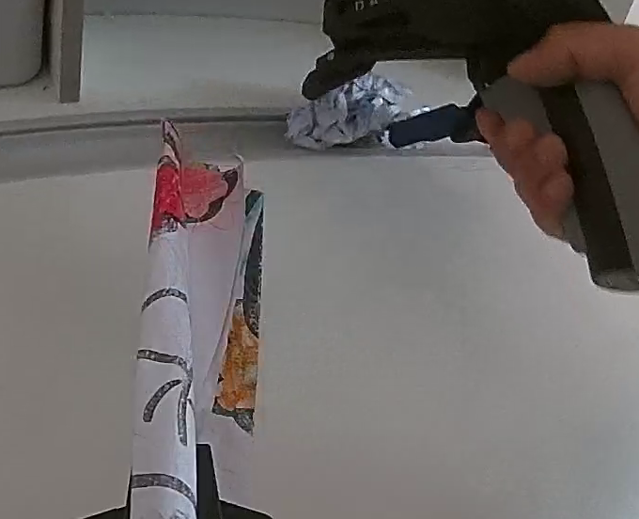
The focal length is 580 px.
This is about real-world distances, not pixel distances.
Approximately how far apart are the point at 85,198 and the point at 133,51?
0.17 m

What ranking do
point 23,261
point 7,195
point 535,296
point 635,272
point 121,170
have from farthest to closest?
point 535,296, point 121,170, point 7,195, point 23,261, point 635,272

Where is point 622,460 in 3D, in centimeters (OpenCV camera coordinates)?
(15.7, 9.0, 24.8)

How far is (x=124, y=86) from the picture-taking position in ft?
1.09

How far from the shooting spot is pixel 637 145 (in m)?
0.19

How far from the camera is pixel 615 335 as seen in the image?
317 millimetres

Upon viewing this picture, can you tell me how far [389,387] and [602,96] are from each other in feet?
0.48

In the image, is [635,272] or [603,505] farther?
[603,505]

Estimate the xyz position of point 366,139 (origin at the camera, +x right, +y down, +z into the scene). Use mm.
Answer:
(32, -77, 368)

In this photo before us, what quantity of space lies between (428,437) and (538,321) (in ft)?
0.38

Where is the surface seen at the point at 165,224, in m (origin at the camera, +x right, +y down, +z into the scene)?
(-0.038, -0.009, 0.139)

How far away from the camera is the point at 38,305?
19.8 centimetres

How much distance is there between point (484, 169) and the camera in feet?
1.32

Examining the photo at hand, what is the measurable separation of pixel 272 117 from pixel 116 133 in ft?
0.33

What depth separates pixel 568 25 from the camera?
0.20m

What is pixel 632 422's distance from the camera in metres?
0.27

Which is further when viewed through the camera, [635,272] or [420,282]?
[420,282]

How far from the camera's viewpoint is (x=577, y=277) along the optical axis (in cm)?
34.4

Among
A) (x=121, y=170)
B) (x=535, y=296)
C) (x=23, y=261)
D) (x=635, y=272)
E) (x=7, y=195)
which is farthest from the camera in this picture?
(x=535, y=296)

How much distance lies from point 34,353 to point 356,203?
7.38 inches

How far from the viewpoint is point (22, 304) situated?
0.20m

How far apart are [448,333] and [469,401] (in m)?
0.04

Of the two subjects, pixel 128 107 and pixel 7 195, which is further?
pixel 128 107
